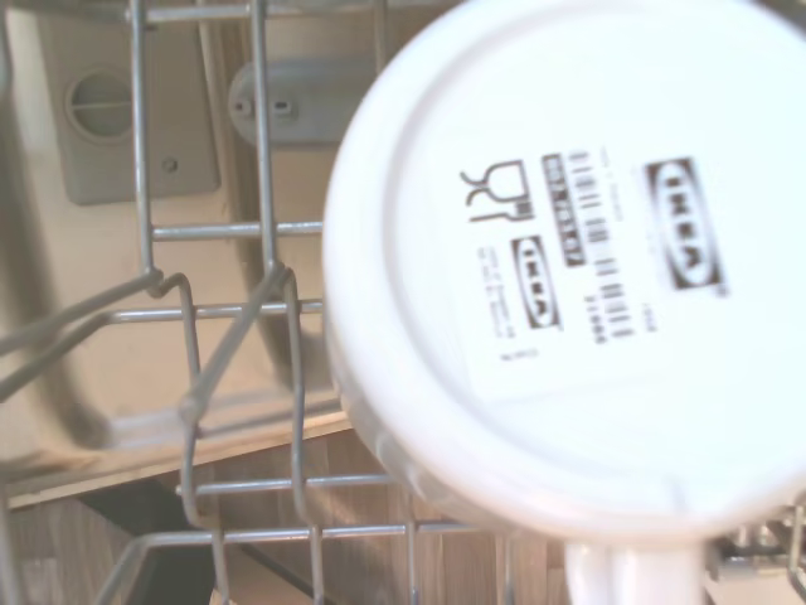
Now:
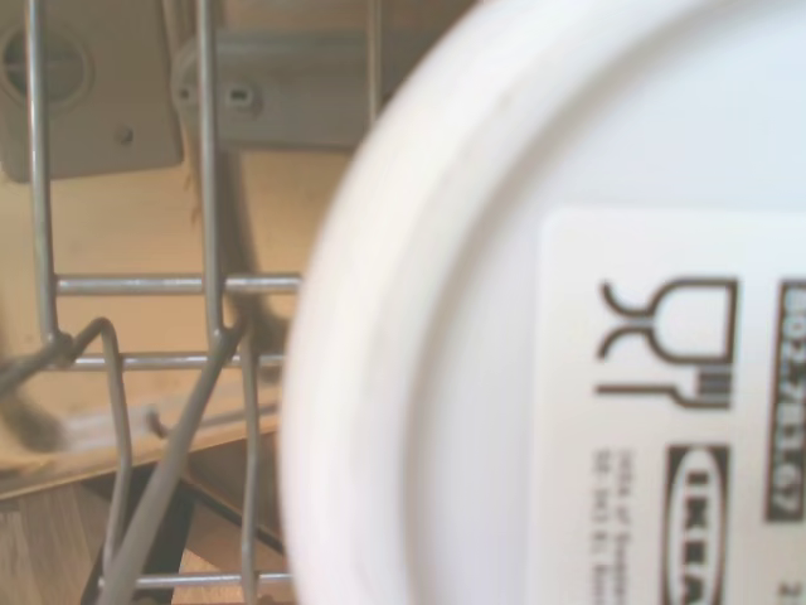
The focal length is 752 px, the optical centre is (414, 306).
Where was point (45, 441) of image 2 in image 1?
[95, 439]
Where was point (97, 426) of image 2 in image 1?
[145, 426]
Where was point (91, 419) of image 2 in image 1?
[138, 420]
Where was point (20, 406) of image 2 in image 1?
[74, 405]
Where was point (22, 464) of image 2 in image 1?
[69, 460]
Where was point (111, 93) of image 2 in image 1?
[161, 126]
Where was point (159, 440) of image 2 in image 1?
[196, 439]
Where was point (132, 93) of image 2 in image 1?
[179, 126]
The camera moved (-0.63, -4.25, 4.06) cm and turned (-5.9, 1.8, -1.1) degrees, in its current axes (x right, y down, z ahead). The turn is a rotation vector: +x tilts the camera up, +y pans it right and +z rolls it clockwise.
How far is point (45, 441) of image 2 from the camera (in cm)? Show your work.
Match in image 1: (95, 439)
Lens distortion: small
Without the rotation = (95, 439) rotated by (5.9, -1.8, 1.1) degrees = (69, 355)
Shift in y = 355 - 441 = -86 px
Pixels from centre = 355 - 306 = 49 px
Depth = (focal length * move down - pixels from centre * move ahead) / shift = (752 * (-4.25) - 49 * 4.06) / (-86) = (-3196 - 198.94) / (-86) = -3394.94 / (-86) = 39.5 cm
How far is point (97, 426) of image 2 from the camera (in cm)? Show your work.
Match in image 1: (145, 426)
Lens distortion: small
Without the rotation = (145, 426) rotated by (5.9, -1.8, 1.1) degrees = (120, 343)
Shift in y = 343 - 426 = -83 px
Pixels from centre = 343 - 306 = 37 px
Depth = (focal length * move down - pixels from centre * move ahead) / shift = (752 * (-4.25) - 37 * 4.06) / (-83) = (-3196 - 150.22) / (-83) = -3346.22 / (-83) = 40.3 cm
